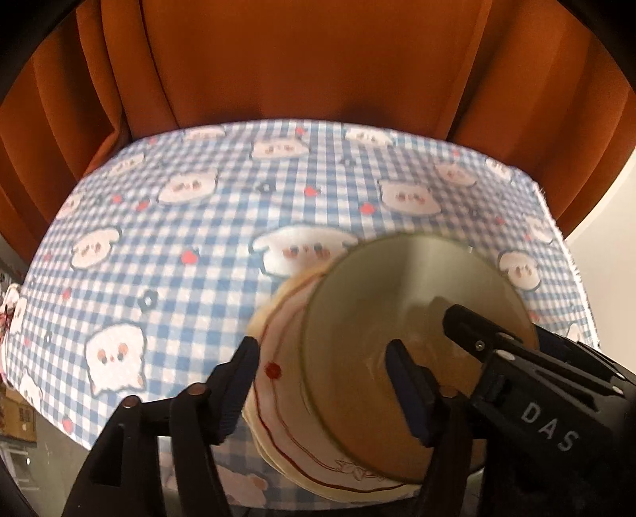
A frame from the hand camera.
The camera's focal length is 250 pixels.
am i right that the surface at (227, 211) is further from camera than the surface at (246, 432)
True or false? True.
am i right that the surface at (153, 208) is further from camera than the surface at (333, 476)
True or false? True.
am i right that the surface at (457, 406) is further from camera than the surface at (337, 123)
True or false? False.
